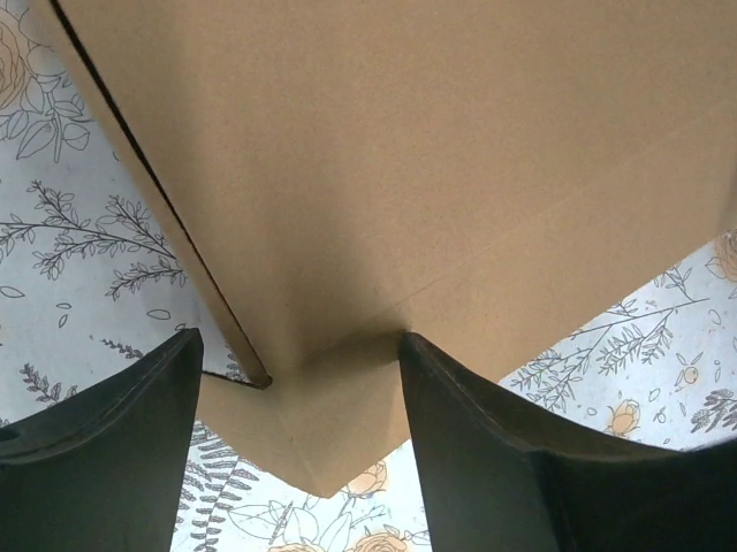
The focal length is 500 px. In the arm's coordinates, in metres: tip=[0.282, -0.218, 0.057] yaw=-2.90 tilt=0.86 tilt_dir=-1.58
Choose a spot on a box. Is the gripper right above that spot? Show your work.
Box: at (419, 150)
Spot straight below the gripper: (304, 343)
Gap right in the picture ≈ 0.029 m
Gap up in the picture ≈ 0.057 m
Picture right, in the arm's axes = (cos(yaw), sin(yaw)) = (cos(-2.90), sin(-2.90)) = (-0.971, -0.239)
Picture up, in the arm's axes = (-sin(yaw), cos(yaw)) = (0.239, -0.971)
Move = gap right × picture right + gap up × picture up = 0.029 × (-0.971, -0.239) + 0.057 × (0.239, -0.971) = (-0.015, -0.062) m
New position = tip + move = (0.282, -0.218) + (-0.015, -0.062) = (0.267, -0.280) m
Length of the move = √((-0.015)² + (-0.062)²) = 0.064 m
Lined up (within 0.02 m)? 0.064 ≥ 0.02, so no
